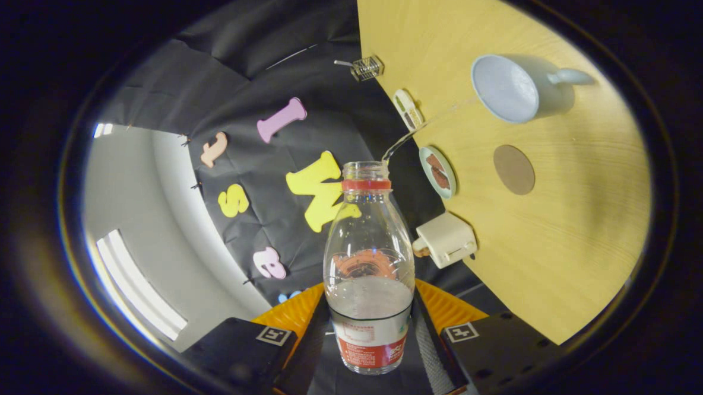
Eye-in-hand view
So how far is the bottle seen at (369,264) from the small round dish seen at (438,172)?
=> 518 millimetres
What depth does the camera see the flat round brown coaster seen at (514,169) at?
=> 213 millimetres
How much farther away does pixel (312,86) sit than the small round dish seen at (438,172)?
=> 275 millimetres
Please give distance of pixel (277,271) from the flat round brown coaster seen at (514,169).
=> 1268 millimetres
